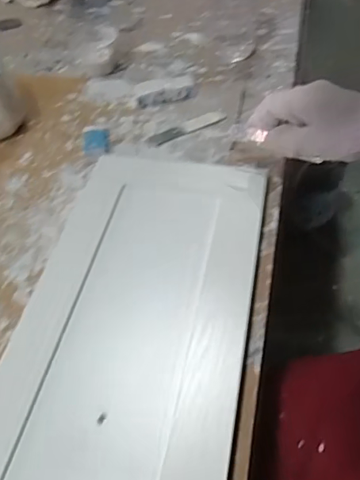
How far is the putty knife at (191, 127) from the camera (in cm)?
52.7
